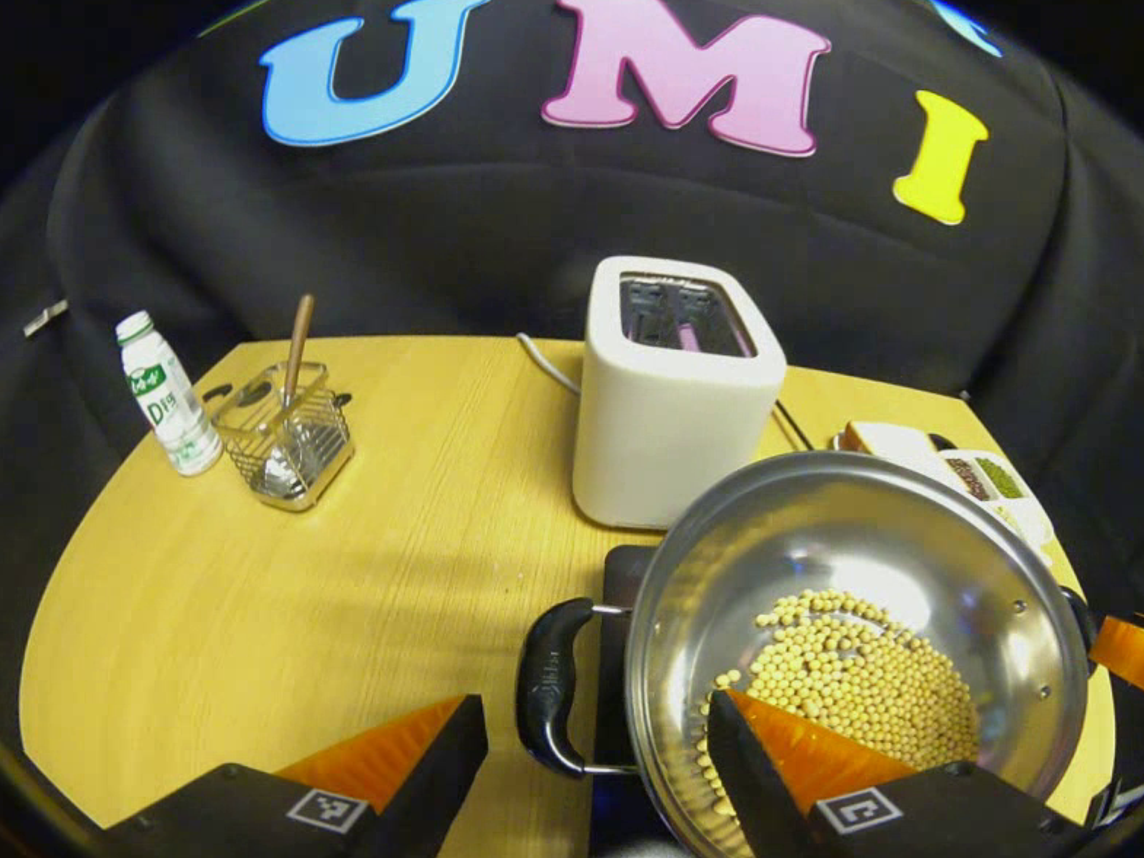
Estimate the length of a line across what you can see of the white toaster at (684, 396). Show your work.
Actual size ≈ 11.9 cm
Opposite edges: (582, 387), (773, 405)
Size in pixels = √((773 - 582)² + (405 - 387)²) = 192 px
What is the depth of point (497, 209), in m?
0.480
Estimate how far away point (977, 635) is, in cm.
21.8
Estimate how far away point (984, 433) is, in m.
0.528
